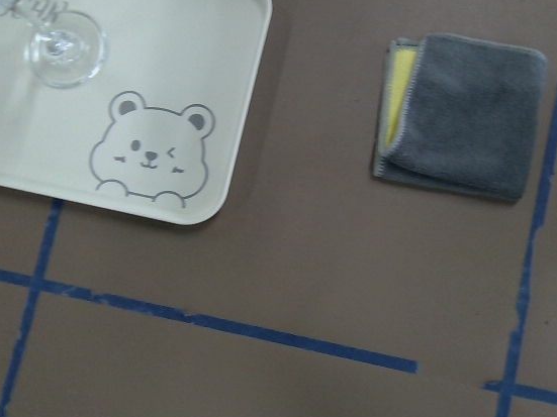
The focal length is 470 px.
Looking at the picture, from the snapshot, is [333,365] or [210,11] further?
[210,11]

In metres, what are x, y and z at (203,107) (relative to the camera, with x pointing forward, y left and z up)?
(0.407, 0.064, 0.087)

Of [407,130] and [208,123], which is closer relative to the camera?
[407,130]

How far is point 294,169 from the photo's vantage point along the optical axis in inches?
15.63

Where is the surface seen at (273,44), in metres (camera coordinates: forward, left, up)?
(0.412, 0.004, 0.143)

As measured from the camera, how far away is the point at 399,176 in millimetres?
383

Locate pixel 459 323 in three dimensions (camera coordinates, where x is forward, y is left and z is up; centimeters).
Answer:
(37.1, -14.6, -9.3)

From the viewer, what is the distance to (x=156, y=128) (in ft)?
1.337

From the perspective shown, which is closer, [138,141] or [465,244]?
[465,244]

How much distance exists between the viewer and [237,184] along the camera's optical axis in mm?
398

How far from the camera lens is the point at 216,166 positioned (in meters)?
0.399

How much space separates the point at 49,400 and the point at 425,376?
30.7 centimetres

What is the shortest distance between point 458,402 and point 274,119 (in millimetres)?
276

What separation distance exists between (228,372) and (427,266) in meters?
0.183

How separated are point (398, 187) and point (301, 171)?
82mm

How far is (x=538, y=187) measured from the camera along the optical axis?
1.252 feet

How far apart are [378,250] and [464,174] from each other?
92 mm

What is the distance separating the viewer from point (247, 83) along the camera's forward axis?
408mm

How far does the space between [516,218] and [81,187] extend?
365 millimetres

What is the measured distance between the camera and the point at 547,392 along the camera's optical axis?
359mm

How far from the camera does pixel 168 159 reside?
403 millimetres
